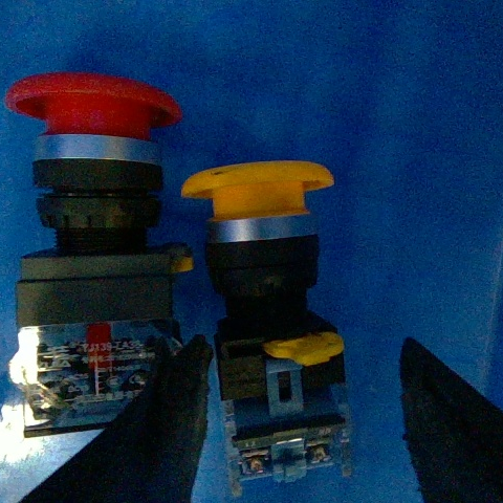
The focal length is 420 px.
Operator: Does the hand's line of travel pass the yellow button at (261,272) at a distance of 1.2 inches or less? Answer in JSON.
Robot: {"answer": true}
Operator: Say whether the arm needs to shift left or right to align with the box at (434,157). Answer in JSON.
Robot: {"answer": "right"}
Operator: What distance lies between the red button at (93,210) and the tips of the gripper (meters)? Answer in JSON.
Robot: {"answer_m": 0.060}
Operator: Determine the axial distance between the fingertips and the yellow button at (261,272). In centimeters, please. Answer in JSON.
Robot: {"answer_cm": 1.5}
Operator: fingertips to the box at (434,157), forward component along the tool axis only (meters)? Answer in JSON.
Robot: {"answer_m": 0.080}
